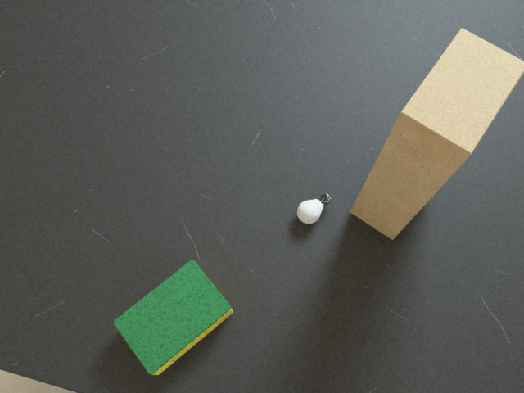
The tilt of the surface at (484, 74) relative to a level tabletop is 0 degrees.
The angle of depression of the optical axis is 69 degrees.
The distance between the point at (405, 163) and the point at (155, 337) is 12.4 inches.
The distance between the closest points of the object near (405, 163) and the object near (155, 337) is 7.4 inches.
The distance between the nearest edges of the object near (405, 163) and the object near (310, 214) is 1.0 inches.
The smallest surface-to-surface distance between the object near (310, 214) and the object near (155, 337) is 5.1 inches.
